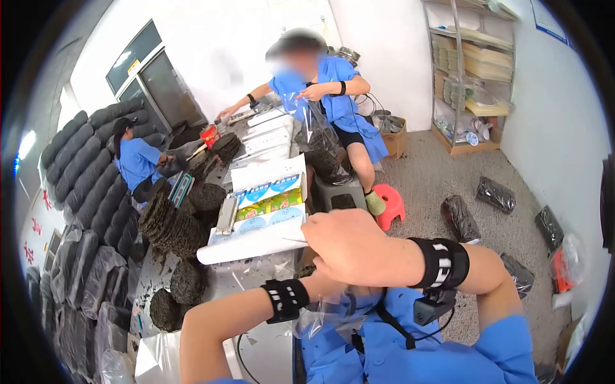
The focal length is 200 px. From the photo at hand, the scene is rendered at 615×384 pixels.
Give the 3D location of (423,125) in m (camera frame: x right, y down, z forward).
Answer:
(1.244, -0.908, 1.901)

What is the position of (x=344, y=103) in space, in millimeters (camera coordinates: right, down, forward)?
(159, -575, 1019)

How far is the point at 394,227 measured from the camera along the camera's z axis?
4.567 feet

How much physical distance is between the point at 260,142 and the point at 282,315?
3.831 ft

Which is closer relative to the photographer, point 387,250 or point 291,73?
point 387,250

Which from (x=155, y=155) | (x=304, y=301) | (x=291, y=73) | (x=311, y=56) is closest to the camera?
(x=304, y=301)

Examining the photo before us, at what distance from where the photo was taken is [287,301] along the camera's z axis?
0.30 m

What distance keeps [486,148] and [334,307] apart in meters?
2.12

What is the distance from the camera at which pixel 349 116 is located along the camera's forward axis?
1084 mm

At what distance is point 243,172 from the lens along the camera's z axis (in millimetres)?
1015

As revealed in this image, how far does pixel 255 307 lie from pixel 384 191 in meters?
1.30

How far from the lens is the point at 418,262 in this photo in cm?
17.4

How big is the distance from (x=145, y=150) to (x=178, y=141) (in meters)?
0.52

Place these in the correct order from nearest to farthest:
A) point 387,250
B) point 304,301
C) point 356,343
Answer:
point 387,250 → point 304,301 → point 356,343

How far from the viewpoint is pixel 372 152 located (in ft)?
3.98

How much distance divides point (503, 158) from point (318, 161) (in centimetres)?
193.1

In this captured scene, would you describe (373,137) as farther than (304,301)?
Yes

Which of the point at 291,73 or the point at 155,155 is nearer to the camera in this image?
the point at 291,73

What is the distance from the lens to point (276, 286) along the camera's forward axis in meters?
0.31

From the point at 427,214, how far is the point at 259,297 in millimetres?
1456

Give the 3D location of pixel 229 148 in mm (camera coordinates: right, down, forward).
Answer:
(-602, -380, 1232)

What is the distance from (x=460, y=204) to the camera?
1.09m

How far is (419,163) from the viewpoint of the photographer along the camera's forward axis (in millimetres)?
1696
